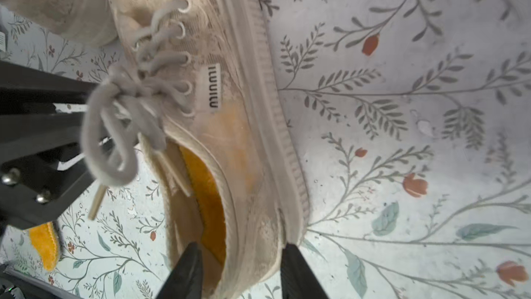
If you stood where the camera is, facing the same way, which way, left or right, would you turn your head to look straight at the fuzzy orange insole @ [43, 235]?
left

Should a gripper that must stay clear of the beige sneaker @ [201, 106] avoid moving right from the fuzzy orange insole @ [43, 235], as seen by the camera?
yes

